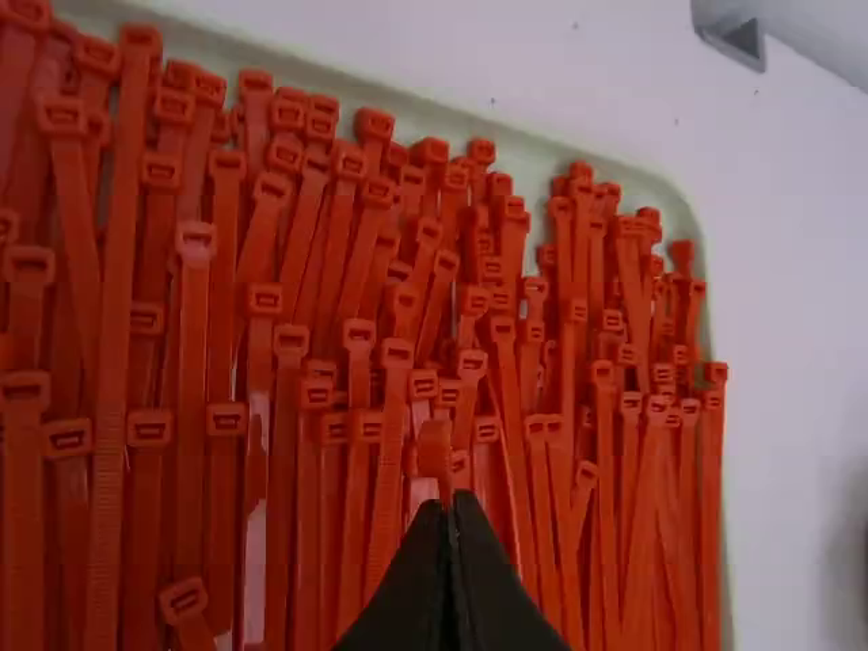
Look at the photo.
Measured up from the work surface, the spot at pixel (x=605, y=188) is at 0mm.
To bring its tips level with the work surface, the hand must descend 55mm.
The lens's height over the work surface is 140mm.
